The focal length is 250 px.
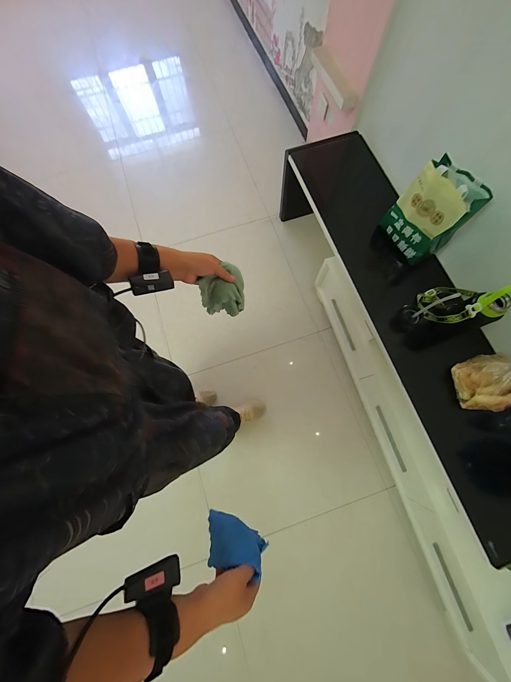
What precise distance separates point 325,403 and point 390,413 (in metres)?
0.391

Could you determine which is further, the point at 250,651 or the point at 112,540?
the point at 250,651

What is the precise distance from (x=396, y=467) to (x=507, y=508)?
1.280 feet

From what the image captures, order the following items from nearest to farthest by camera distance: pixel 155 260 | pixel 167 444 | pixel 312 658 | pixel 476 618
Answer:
1. pixel 155 260
2. pixel 167 444
3. pixel 476 618
4. pixel 312 658

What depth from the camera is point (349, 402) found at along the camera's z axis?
1.371 m

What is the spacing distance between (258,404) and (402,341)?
74.8 centimetres

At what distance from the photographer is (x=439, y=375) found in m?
1.064

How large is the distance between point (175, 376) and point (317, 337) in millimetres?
881

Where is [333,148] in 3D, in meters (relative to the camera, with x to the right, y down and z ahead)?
(0.379, -0.942, 1.224)

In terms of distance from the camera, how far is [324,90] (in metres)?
1.518

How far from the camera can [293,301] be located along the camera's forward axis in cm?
152.6

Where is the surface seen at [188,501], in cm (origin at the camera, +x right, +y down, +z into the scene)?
(-31.9, 76.3, 119.6)

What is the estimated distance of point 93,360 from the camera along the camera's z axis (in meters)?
0.274

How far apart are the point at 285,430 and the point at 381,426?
0.508m

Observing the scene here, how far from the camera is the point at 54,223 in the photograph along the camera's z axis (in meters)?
0.264

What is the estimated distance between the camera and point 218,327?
148.1 cm

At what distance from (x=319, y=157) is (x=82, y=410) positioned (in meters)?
1.462

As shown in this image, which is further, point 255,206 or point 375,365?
point 255,206

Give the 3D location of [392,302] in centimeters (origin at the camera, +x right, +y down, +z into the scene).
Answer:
(73.8, -20.6, 134.6)

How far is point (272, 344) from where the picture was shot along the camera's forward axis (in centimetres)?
144.2

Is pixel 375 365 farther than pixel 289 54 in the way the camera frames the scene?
No

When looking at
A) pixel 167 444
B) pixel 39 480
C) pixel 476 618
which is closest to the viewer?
pixel 39 480

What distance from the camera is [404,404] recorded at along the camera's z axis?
3.170 ft
